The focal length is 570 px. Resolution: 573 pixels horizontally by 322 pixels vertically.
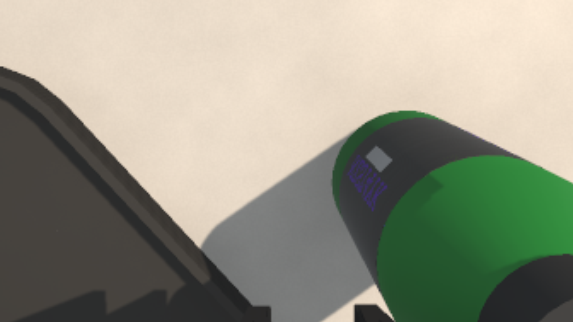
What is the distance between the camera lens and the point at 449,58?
19.2 cm

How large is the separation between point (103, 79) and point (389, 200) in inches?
4.11

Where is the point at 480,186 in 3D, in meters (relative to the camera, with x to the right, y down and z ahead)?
(0.039, 0.005, 0.118)

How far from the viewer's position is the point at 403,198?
0.131 meters

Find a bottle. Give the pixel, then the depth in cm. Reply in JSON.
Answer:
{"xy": [510, 275], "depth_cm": 10.3}

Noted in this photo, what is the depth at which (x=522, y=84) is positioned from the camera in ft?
0.644

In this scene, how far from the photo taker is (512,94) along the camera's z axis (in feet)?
0.646

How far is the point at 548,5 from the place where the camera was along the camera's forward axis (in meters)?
0.191

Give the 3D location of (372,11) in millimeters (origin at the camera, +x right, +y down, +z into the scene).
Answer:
(28, -50, 186)

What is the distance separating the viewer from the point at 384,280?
129 millimetres

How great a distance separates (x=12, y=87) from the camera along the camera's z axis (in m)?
0.170

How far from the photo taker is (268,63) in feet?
0.616
